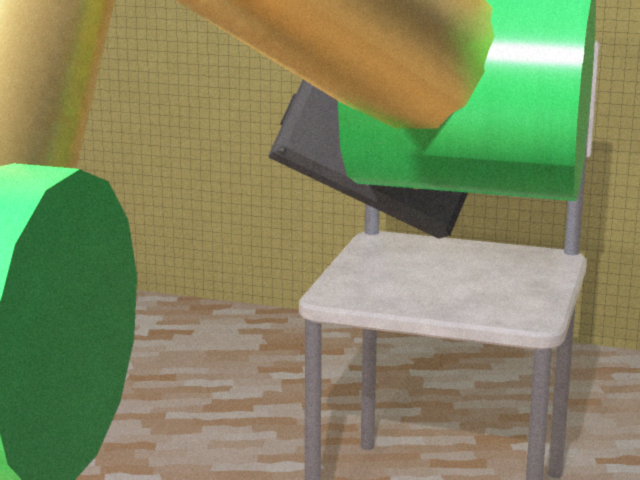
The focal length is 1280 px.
**Question:** Is the camera closer to point 39,359 than to point 258,238? (Y/N)
**Answer:** Y

**Question:** Estimate the distance that separates point 94,134 and point 400,422. In centimetres, please. Digits only.
**Answer:** 117.9

**Question:** Give me the depth of point 94,134. In centimetres, please. Digits only.
**Answer:** 332.7

**Question:** In three-dimensional space, how far apart are point 286,7 and point 583,80 (centimetres)? Digits only.
**Answer:** 12.6

**Question:** Give the depth of point 400,422 relative to the camera. In centimetres, please. Digits only.
**Answer:** 271.0

**Question:** Can you tell how far point 286,7 is from the camera (centimetres)? Digits only.
**Answer:** 42.4

